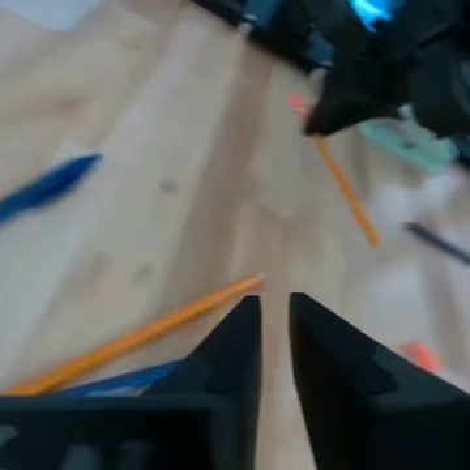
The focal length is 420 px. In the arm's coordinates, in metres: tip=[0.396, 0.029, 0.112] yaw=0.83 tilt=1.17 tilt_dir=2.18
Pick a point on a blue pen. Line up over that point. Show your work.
Blue pen: pixel (51, 184)
Spot straight below the gripper: (134, 447)
Gap right in the picture ≈ -0.074 m
Gap up in the picture ≈ 0.126 m
Picture right, in the arm's axes = (cos(yaw), sin(yaw)) = (cos(0.83), sin(0.83)) = (0.675, 0.738)
Picture up, in the arm's axes = (-sin(yaw), cos(yaw)) = (-0.738, 0.675)
Move = gap right * picture right + gap up * picture up = -0.074 * (0.675, 0.738) + 0.126 * (-0.738, 0.675) = (-0.143, 0.030) m
New position = tip + move = (0.396, 0.029) + (-0.143, 0.030) = (0.253, 0.059) m
Length of the move = sqrt((-0.143)^2 + 0.030^2) = 0.146 m
Lined up before moving (within 0.02 m)? 0.146 >= 0.02, so no
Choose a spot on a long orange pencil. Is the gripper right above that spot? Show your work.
Long orange pencil: pixel (42, 384)
Spot straight below the gripper: (134, 447)
Gap right in the picture ≈ -0.045 m
Gap up in the picture ≈ 0.017 m
Picture right, in the arm's axes = (cos(yaw), sin(yaw)) = (cos(0.83), sin(0.83)) = (0.675, 0.738)
Picture up, in the arm's axes = (-sin(yaw), cos(yaw)) = (-0.738, 0.675)
Move = gap right * picture right + gap up * picture up = -0.045 * (0.675, 0.738) + 0.017 * (-0.738, 0.675) = (-0.043, -0.022) m
New position = tip + move = (0.396, 0.029) + (-0.043, -0.022) = (0.353, 0.007) m
Length of the move = sqrt((-0.043)^2 + (-0.022)^2) = 0.048 m
Lined up (within 0.02 m)? 0.048 >= 0.02, so no
